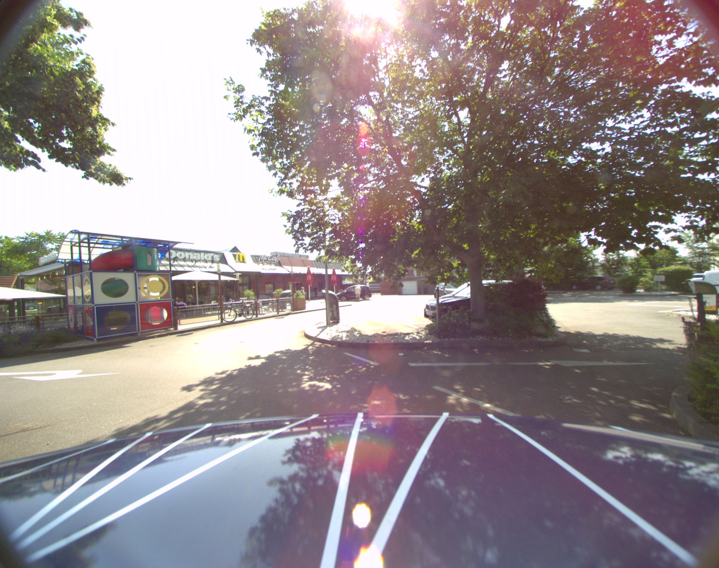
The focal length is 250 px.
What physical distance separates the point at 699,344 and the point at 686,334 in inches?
15.6

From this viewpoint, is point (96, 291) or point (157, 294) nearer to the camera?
point (96, 291)

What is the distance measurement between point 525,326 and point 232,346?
891 centimetres

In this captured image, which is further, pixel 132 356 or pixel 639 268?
pixel 639 268

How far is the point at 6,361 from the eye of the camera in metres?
7.90

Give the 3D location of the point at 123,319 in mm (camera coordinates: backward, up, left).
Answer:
(-10651, -1367, 10013)

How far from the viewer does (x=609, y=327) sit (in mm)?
9546

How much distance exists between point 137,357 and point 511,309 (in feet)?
38.9

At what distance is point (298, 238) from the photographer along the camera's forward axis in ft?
25.8

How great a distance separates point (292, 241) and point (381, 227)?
323 centimetres

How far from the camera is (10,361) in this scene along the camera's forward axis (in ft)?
25.9

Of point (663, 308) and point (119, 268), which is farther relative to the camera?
point (663, 308)

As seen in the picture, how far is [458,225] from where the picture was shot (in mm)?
7699

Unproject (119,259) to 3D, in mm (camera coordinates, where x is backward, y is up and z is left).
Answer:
(-9813, 1056, 9399)

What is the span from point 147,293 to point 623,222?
670 inches

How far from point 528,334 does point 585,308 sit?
11921 millimetres

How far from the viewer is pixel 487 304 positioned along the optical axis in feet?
26.3

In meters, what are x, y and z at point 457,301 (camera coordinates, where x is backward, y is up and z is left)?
(-9.71, -0.55, -3.72)

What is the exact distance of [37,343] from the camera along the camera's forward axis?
27.6 feet

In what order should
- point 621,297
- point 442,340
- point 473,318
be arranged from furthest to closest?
point 621,297 → point 473,318 → point 442,340

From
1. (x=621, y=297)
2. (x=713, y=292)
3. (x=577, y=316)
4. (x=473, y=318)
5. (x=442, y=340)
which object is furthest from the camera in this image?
(x=621, y=297)

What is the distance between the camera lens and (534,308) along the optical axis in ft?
25.9

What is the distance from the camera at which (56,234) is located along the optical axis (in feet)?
94.2
